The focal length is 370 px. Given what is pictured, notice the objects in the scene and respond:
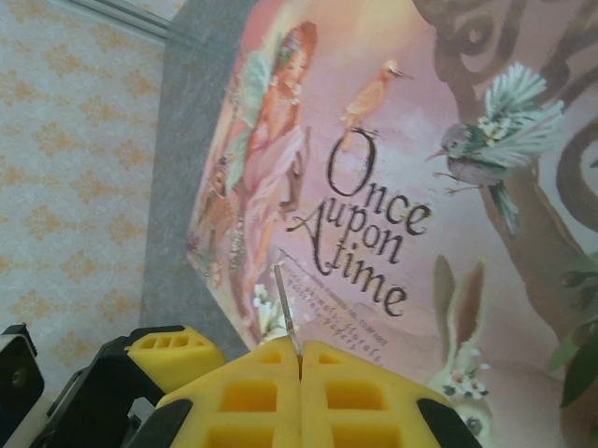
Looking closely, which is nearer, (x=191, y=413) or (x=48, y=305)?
(x=191, y=413)

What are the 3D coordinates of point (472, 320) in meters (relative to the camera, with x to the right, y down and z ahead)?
(0.047, 0.028, 0.101)

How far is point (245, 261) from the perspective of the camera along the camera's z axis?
0.203 meters

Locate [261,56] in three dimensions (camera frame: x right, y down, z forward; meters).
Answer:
(-0.024, -0.095, 0.210)

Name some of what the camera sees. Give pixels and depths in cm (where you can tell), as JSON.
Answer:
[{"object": "pink tin", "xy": [392, 140], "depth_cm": 13.0}, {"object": "key", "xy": [288, 317]}]

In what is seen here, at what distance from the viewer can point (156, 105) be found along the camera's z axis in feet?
2.404

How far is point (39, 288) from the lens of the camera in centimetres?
60.3

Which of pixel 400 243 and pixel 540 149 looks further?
pixel 400 243

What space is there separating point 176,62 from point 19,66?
25.2 centimetres

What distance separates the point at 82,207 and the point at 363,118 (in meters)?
0.653

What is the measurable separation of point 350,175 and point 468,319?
0.226 feet

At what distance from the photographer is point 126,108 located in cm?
69.7

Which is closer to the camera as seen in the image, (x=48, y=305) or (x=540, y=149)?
(x=540, y=149)

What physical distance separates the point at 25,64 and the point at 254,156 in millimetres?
629

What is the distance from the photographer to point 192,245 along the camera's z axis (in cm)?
26.1

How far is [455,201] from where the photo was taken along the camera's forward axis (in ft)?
0.357

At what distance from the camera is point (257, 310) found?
0.189 metres

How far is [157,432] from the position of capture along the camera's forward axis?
0.055 metres
